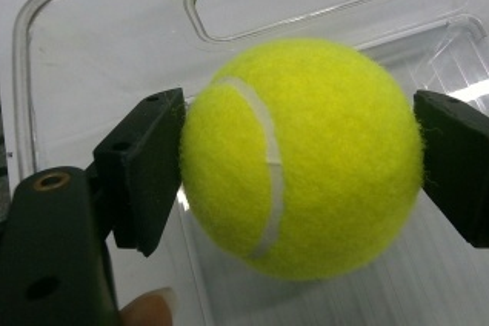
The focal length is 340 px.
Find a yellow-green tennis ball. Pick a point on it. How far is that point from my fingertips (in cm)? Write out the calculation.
Where the fingertips would meet: at (291, 127), depth: about 10.8 cm
Yellow-green tennis ball: at (302, 142), depth: about 8.0 cm
Forward = object depth - fingertip depth = 8.0 - 10.8 = -2.8 cm
Right of the fingertips: about 0.1 cm
Down from the fingertips: about 0.5 cm
Straight-line distance = sqrt(forward^2 + right^2 + down^2) = sqrt((-2.8)^2 + 0.1^2 + 0.5^2) = 2.8 cm
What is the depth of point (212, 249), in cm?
13.4
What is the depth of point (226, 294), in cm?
13.0
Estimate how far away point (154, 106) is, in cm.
9.4
